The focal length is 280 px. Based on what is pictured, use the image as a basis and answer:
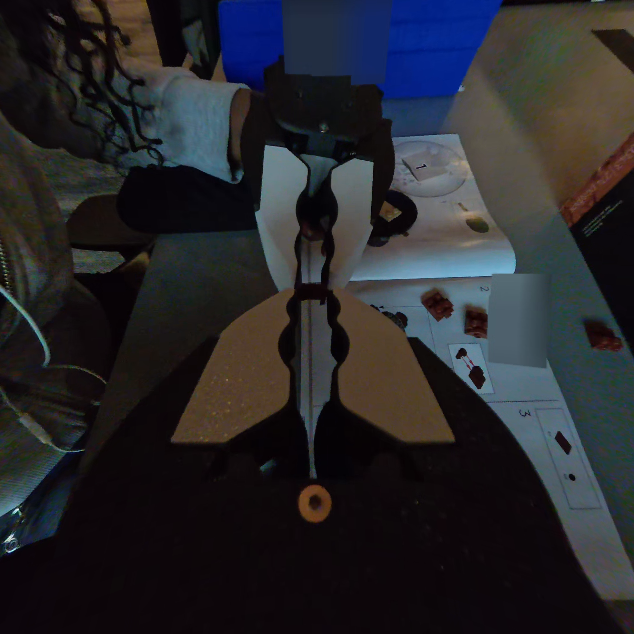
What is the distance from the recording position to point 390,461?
0.196 feet

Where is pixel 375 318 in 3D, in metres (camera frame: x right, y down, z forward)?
(0.022, 0.000, 0.104)

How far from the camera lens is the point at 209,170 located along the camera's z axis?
0.255 meters

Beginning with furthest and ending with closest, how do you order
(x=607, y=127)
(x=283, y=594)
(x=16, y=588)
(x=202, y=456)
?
(x=607, y=127)
(x=16, y=588)
(x=202, y=456)
(x=283, y=594)

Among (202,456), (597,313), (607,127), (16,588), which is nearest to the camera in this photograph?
(202,456)

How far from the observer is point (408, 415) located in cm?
6.9

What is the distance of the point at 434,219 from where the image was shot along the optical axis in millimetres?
262

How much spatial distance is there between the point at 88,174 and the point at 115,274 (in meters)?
1.498

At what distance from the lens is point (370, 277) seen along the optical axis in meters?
0.236

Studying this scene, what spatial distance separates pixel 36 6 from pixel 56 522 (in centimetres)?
39.6

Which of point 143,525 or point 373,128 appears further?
point 373,128

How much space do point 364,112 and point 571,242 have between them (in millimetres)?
219

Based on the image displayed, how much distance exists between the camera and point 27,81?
21.5 cm

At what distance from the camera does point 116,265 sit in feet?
3.699

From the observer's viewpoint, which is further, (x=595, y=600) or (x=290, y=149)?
(x=290, y=149)

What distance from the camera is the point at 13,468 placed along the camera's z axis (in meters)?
0.212

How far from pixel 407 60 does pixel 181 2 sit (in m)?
0.772

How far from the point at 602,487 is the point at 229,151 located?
35.4cm

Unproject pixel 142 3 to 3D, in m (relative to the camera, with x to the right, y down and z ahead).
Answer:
(-1.481, -2.670, 2.308)

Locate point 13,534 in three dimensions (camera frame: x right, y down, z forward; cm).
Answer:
(-23.7, 16.9, 22.0)

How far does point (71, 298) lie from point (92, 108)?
6.92 inches

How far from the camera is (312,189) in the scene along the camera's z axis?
19.5cm

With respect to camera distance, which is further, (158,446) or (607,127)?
(607,127)
